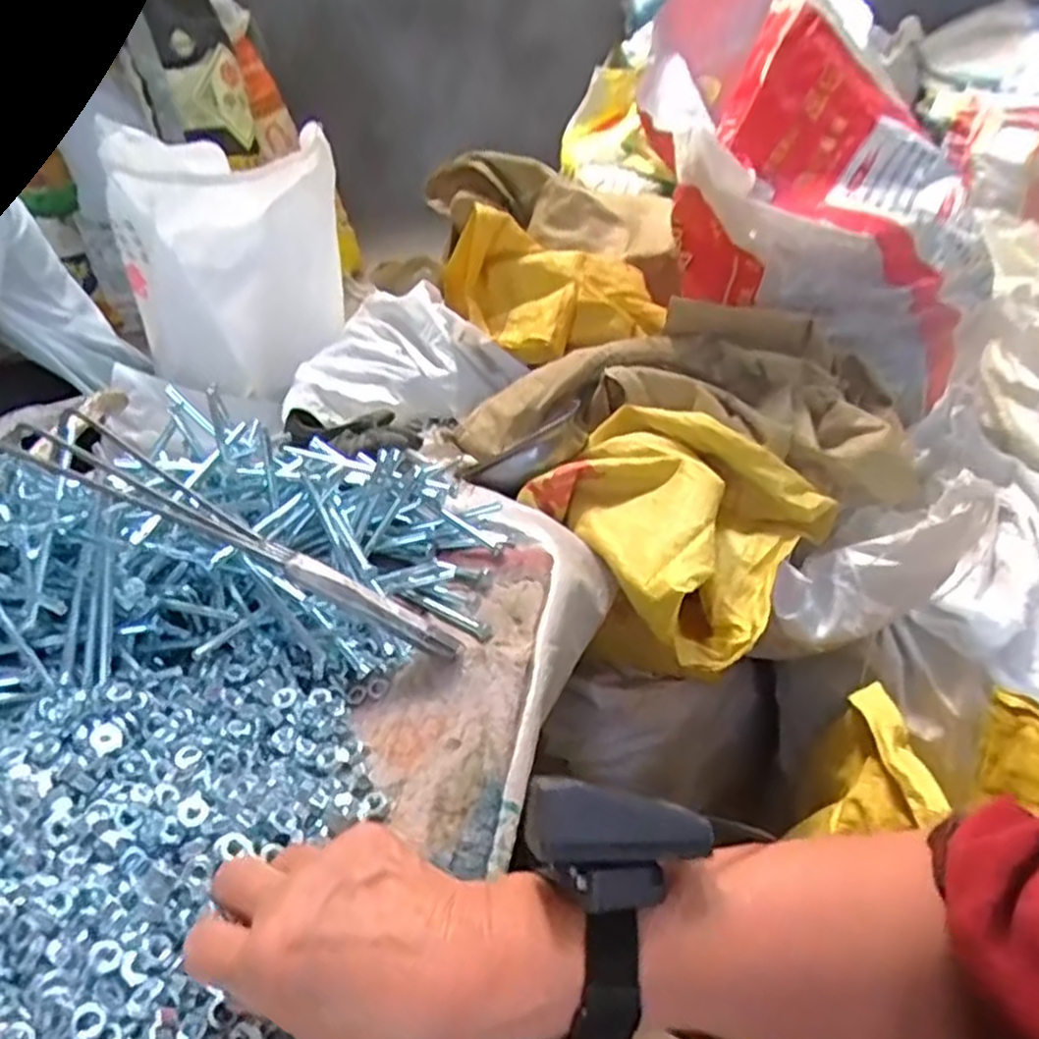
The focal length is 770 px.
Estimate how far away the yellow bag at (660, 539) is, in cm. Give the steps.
Opposite edges: (531, 479), (763, 634)
True span: about 22.4 cm
Span in pixels = sqrt((763 - 531)^2 + (634 - 479)^2) = 279 px
Depth = focal length * true span / span in pixels = 770 * 22.4 / 279 = 61.8 cm
